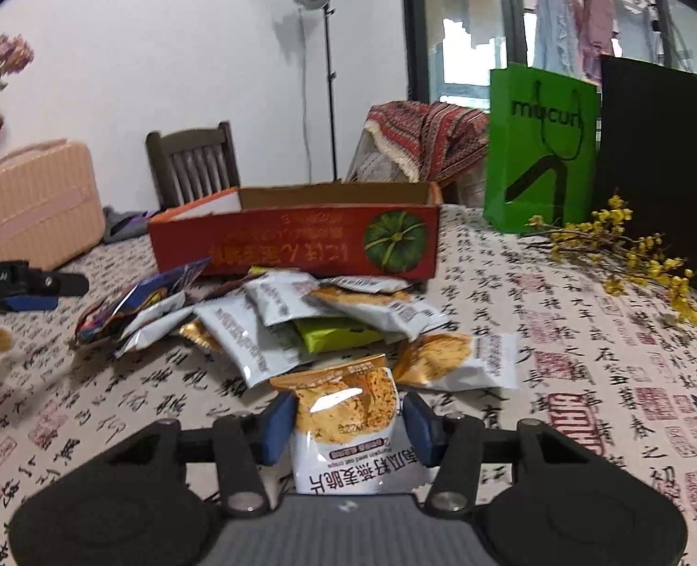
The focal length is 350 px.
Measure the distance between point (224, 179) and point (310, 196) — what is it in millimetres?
835

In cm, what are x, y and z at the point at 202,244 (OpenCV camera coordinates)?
(-15.9, -4.5, 35.5)

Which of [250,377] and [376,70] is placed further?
[376,70]

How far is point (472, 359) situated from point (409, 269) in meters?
0.135

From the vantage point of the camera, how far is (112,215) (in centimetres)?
63.0

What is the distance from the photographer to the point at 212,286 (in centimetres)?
37.2

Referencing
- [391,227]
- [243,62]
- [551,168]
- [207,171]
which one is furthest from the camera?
[243,62]

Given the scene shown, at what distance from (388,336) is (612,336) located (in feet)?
0.689

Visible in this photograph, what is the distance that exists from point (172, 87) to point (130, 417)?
1120 millimetres

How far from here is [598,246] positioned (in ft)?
1.218

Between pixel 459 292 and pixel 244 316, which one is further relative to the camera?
pixel 459 292

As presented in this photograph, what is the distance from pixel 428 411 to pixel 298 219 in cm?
25.1

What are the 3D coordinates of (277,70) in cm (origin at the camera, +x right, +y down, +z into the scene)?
(-35.9, -110.4, 151.5)

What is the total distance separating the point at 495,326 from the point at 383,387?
0.593ft

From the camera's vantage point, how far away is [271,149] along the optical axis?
1.585 m

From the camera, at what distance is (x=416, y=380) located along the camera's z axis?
0.209 metres

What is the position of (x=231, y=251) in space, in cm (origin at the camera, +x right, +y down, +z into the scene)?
(-12.4, -3.4, 35.2)

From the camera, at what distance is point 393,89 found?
1693mm

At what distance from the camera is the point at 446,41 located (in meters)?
2.200

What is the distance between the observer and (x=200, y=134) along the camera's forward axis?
1062 mm

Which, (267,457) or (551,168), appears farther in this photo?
(551,168)

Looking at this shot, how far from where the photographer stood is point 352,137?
1734 mm

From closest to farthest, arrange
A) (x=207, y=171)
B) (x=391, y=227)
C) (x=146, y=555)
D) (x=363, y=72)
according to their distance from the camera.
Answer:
(x=146, y=555) → (x=391, y=227) → (x=207, y=171) → (x=363, y=72)
